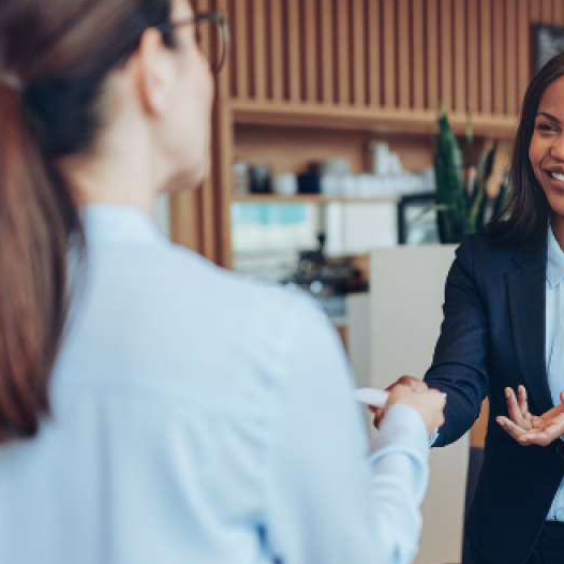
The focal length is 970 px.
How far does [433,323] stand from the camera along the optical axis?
331 cm

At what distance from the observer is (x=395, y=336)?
3440 millimetres

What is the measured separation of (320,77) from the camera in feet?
20.3

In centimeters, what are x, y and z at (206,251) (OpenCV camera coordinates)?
(-44, -18, 569)

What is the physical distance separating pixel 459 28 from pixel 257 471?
6.61 meters

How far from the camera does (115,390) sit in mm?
661

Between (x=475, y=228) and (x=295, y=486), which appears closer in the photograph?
(x=295, y=486)

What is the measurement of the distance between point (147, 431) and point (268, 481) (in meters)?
0.09

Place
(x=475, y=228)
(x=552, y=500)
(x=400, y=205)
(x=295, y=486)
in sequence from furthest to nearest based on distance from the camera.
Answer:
1. (x=400, y=205)
2. (x=475, y=228)
3. (x=552, y=500)
4. (x=295, y=486)

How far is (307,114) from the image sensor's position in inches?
234

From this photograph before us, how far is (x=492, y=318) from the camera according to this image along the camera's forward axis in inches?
66.9

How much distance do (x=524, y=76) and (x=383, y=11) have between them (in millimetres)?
1423

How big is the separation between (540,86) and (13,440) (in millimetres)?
1317

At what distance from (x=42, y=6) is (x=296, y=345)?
310 millimetres

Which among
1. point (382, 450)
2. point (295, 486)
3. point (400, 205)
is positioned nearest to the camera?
point (295, 486)

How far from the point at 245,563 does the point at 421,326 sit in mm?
2715

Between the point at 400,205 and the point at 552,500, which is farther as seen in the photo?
the point at 400,205

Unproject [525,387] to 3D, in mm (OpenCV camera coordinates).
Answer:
(418, 181, 1649)

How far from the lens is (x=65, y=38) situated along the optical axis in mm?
723

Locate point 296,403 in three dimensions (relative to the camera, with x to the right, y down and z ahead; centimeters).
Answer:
(1, 9, 68)

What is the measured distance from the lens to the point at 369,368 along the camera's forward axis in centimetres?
442

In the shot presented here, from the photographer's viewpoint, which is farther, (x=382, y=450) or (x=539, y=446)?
(x=539, y=446)

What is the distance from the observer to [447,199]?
3.33 meters
